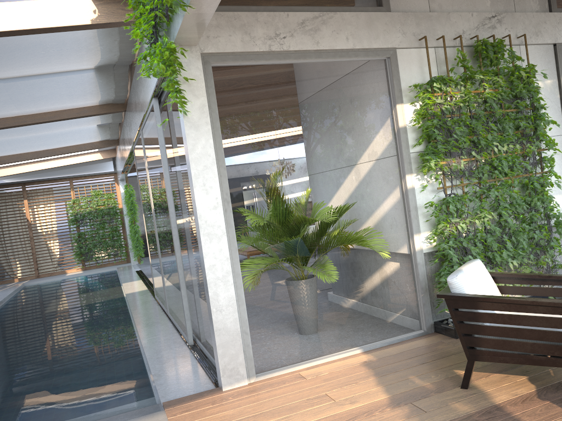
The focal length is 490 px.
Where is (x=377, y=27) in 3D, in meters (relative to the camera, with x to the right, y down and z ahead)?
(0.87, -1.65, 4.37)

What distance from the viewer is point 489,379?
3344mm

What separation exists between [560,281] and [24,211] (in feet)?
52.9

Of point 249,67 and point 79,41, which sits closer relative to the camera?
point 249,67

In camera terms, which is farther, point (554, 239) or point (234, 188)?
point (554, 239)

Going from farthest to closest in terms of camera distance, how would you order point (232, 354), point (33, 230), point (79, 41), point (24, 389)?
point (33, 230)
point (79, 41)
point (24, 389)
point (232, 354)

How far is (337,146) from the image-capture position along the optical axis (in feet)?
14.0

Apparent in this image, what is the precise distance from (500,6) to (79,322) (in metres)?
7.28

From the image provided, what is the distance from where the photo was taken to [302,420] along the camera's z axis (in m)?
3.13

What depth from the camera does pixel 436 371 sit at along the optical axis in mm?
3603

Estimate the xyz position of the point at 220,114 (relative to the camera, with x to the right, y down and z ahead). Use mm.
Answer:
(-488, -770, 3915)

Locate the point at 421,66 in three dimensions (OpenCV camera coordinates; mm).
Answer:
(1322, -1352, 4569)

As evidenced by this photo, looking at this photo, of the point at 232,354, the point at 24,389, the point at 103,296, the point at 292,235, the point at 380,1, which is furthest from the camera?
the point at 103,296

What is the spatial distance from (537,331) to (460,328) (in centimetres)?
45

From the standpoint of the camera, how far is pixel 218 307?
12.5 ft

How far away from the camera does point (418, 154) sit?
14.9ft

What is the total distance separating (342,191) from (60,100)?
545 cm

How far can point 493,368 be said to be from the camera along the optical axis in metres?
3.52

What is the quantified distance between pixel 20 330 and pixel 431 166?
6834 millimetres

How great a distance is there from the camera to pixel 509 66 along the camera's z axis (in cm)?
466

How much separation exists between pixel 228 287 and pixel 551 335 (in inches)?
88.3

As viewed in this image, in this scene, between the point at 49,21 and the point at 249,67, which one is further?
the point at 49,21

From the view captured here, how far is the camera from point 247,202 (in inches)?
156
